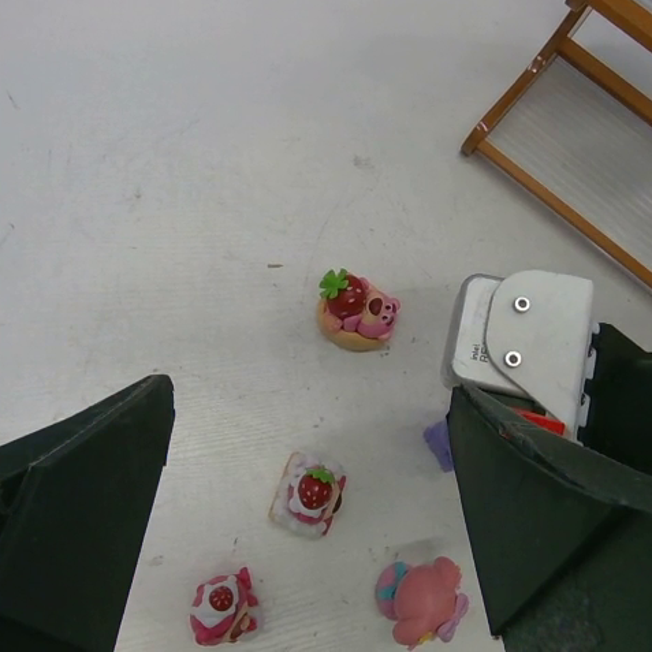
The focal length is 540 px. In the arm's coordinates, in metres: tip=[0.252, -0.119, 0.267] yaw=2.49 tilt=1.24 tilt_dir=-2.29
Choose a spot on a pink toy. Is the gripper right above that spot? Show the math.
Pink toy: pixel (354, 313)
Where the gripper would land: (255, 472)
Gap right in the picture ≈ 0.063 m
Gap up in the picture ≈ 0.111 m
Picture right, in the arm's axes = (cos(yaw), sin(yaw)) = (cos(2.49), sin(2.49)) = (-0.795, 0.606)
Picture up, in the arm's axes = (-sin(yaw), cos(yaw)) = (-0.606, -0.795)
Move = gap right × picture right + gap up × picture up = 0.063 × (-0.795, 0.606) + 0.111 × (-0.606, -0.795) = (-0.117, -0.050) m
Goal = tip + move = (0.252, -0.119) + (-0.117, -0.050) = (0.135, -0.169) m
Length of the move = √((-0.117)² + (-0.050)²) = 0.127 m
Lined up (within 0.02 m)? 0.127 ≥ 0.02, so no
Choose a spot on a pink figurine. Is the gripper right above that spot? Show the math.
Pink figurine: pixel (418, 596)
Where the gripper would land: (255, 472)
Gap right in the picture ≈ 0.102 m
Gap up in the picture ≈ -0.077 m
Picture right, in the arm's axes = (cos(yaw), sin(yaw)) = (cos(2.49), sin(2.49)) = (-0.795, 0.606)
Picture up, in the arm's axes = (-sin(yaw), cos(yaw)) = (-0.606, -0.795)
Move = gap right × picture right + gap up × picture up = 0.102 × (-0.795, 0.606) + (-0.077) × (-0.606, -0.795) = (-0.034, 0.123) m
Goal = tip + move = (0.252, -0.119) + (-0.034, 0.123) = (0.218, 0.004) m
Length of the move = √((-0.034)² + 0.123²) = 0.128 m
Lined up (within 0.02 m)? 0.128 ≥ 0.02, so no
